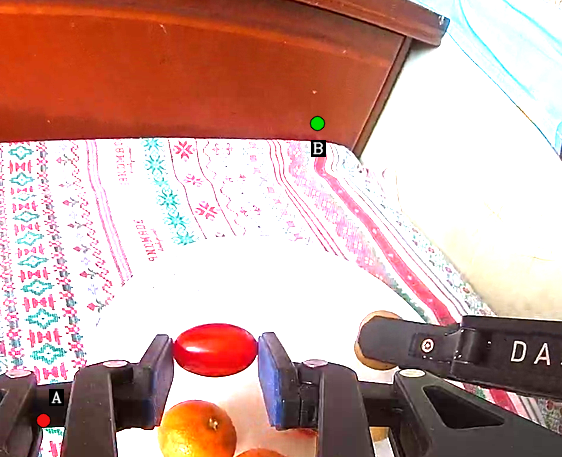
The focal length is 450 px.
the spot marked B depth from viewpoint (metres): 0.382
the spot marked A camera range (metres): 0.080
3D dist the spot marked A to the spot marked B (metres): 0.341
